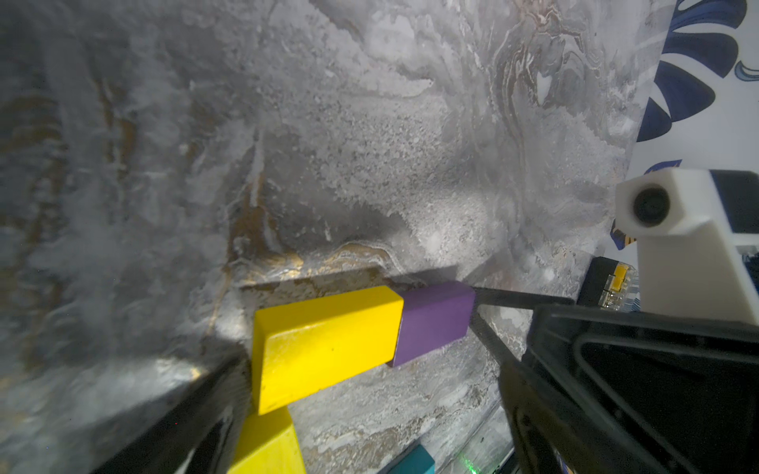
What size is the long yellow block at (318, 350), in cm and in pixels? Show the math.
Real size ≈ 6.0 cm
Edge pixels: (252, 363), (397, 335)
Size in the image = √((397 − 252)² + (363 − 335)²) = 148 px
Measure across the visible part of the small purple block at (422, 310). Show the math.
Real size ≈ 3.4 cm
Edge pixels: (414, 290), (439, 347)
Size in the image = √((439 − 414)² + (347 − 290)²) = 62 px
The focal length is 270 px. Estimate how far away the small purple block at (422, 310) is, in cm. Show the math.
Depth = focal length × real size / size in the image = 270 × 3.4 / 62 = 14.8 cm
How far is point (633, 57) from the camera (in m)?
0.273
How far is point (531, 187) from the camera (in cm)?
20.3
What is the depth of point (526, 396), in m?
0.081
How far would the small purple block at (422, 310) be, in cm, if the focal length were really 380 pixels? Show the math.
Depth = focal length × real size / size in the image = 380 × 3.4 / 62 = 20.8 cm
